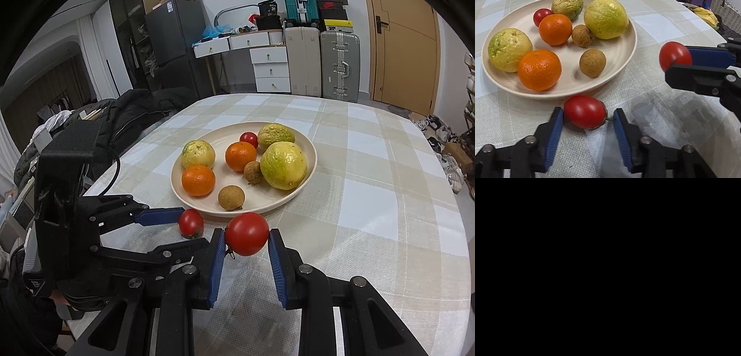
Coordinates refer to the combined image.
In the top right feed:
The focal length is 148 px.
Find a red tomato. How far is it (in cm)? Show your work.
Position in the image: (585, 112)
Opposite edges: (565, 102), (605, 122)
Apparent size = √((605 − 565)² + (122 − 102)²) = 45 px
Physical size ≈ 4.1 cm
Distance from the camera = focal length × physical size ÷ apparent size = 148 × 4.1 ÷ 45 = 13.5 cm
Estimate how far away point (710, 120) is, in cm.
14.4
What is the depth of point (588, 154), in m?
0.128
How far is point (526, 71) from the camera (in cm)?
14.3
